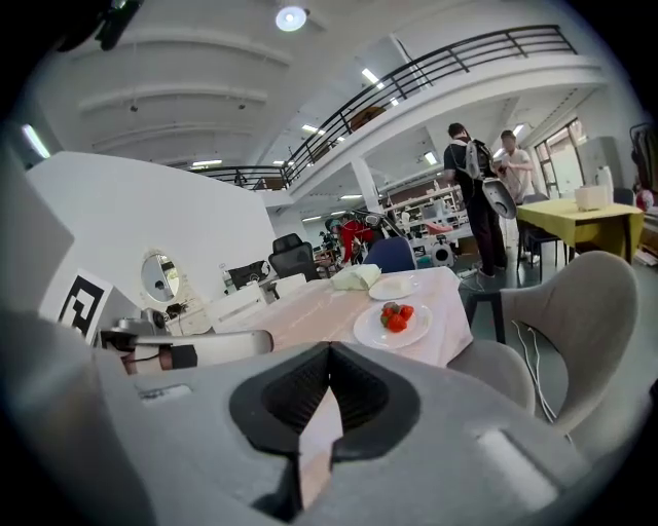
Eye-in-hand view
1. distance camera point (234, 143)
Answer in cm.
404.9
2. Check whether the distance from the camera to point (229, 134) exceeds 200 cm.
yes
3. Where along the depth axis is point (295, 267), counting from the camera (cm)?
166.5
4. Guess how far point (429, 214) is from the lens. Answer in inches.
93.6
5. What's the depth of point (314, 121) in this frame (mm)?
3599
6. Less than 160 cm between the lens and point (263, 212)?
no
